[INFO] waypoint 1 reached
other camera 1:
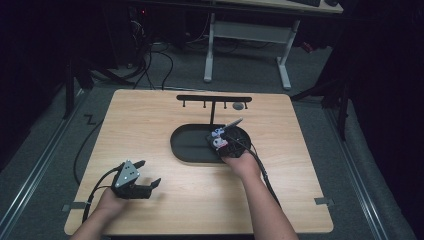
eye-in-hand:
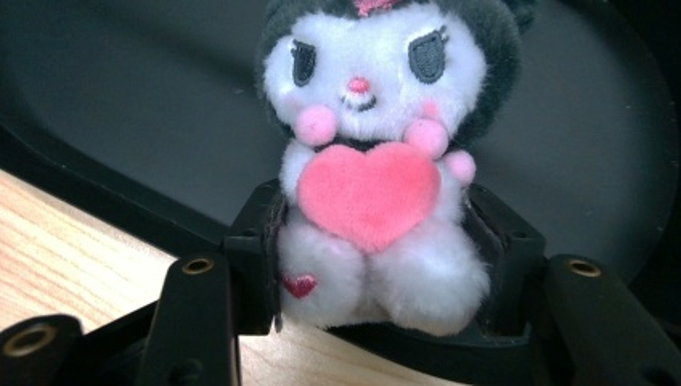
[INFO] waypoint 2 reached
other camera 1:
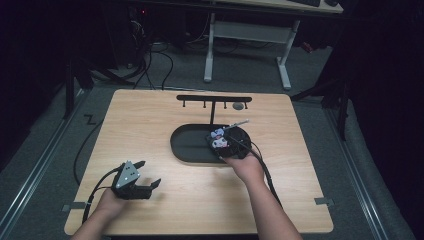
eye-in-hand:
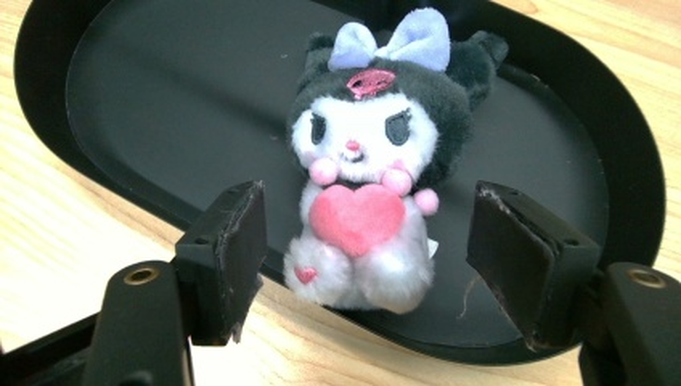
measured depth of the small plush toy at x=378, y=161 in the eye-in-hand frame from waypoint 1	76 millimetres
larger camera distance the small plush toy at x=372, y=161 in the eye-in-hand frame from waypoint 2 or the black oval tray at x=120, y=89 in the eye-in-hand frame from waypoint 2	the black oval tray
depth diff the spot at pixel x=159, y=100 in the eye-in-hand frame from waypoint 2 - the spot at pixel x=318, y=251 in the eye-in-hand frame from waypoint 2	62 millimetres
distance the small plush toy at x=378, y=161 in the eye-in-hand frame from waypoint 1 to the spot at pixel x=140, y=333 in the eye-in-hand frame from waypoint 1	59 millimetres
